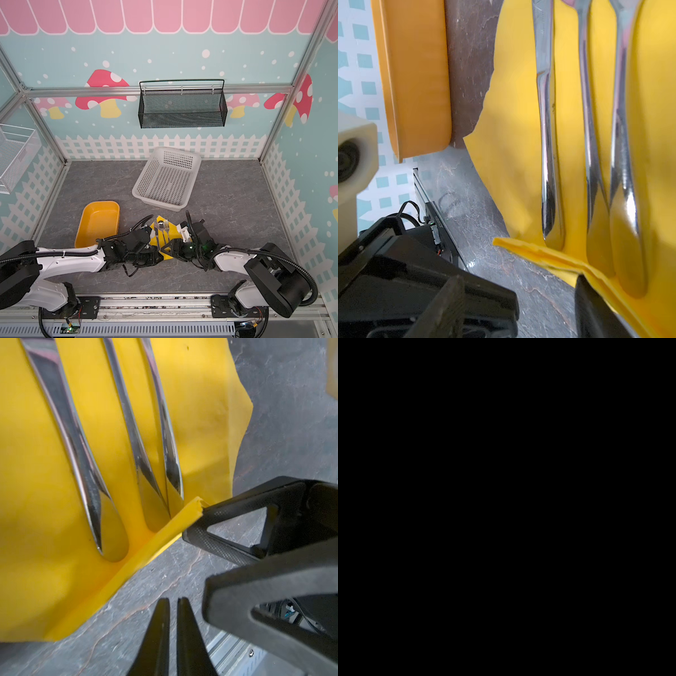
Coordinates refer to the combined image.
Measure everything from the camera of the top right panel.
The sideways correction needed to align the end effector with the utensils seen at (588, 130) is 3.3 cm to the right.
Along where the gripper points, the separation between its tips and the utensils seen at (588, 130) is 3.6 cm.
